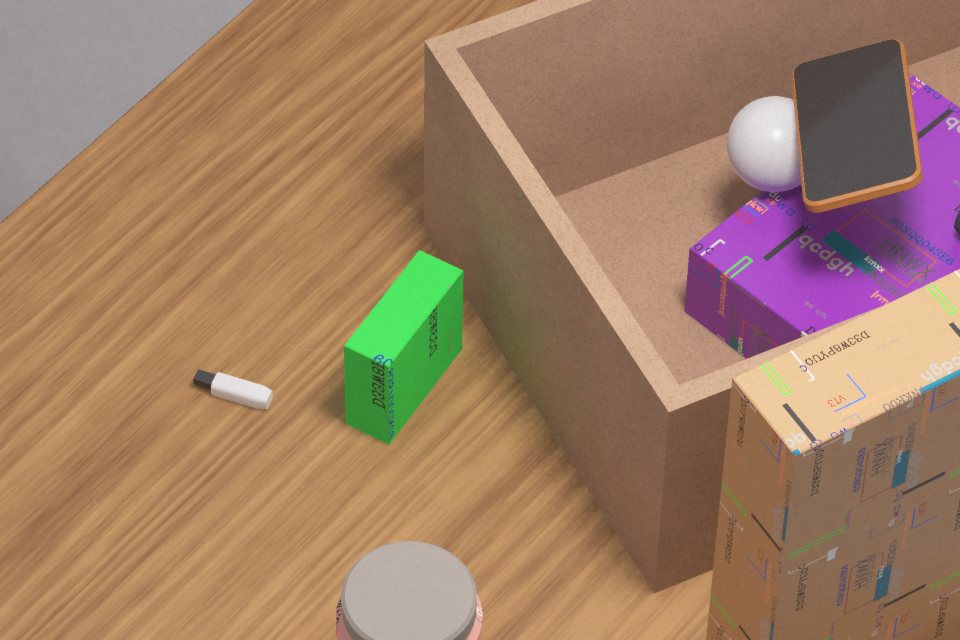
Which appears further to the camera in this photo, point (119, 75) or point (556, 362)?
point (119, 75)

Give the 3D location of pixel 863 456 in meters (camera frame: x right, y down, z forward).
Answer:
(0.195, 0.069, 2.024)

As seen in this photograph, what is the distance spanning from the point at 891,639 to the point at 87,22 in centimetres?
150.1

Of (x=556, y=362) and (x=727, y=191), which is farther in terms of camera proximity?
(x=727, y=191)

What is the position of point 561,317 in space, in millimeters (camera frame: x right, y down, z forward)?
(46, -1, 2246)

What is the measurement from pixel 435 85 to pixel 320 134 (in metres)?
0.186

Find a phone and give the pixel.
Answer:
[855, 126]

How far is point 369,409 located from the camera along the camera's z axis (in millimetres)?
2314

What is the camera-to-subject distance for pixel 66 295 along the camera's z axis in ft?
7.866

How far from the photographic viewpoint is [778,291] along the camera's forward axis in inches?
91.49

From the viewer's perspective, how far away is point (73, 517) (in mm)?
2295

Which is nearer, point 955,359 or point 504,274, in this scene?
point 955,359

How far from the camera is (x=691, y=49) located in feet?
7.879

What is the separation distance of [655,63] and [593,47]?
0.055 m

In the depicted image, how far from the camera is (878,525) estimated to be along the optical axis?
208.6cm

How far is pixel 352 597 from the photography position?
82.52 inches

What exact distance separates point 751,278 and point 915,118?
6.45 inches

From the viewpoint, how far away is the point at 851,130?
2297 mm

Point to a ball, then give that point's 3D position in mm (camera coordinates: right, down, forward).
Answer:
(766,144), at (168, -103, 2331)
